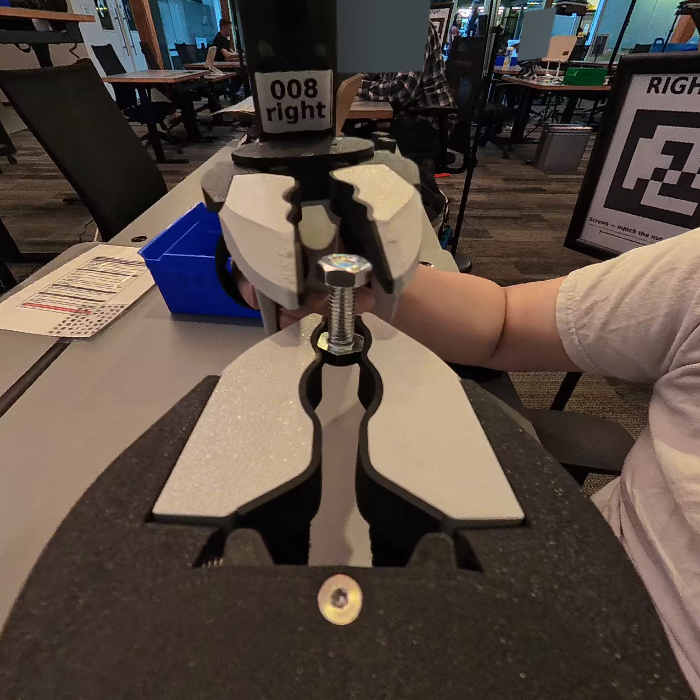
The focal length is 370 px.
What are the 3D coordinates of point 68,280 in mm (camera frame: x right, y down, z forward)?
(-480, -119, 617)

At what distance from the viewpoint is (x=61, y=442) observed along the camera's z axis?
1.230 ft

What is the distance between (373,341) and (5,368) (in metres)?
0.56

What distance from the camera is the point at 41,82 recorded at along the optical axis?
0.93 meters

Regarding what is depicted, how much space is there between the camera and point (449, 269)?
2.257ft

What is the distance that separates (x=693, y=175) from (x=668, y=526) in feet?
1.76

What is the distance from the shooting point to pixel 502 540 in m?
0.06

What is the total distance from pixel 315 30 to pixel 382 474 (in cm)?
19.8

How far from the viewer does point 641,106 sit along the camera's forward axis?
0.56m

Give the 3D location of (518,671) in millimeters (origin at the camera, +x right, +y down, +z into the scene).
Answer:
(20, 38, 45)

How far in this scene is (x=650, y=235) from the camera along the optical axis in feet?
2.04

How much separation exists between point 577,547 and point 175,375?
465 millimetres

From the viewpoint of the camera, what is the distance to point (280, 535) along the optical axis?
0.07 metres

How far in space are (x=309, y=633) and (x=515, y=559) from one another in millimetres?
34

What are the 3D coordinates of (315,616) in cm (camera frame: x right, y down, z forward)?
(-0.5, 3.4, 4.9)

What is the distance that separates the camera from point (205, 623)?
0.05m

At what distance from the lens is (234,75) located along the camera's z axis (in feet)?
14.63
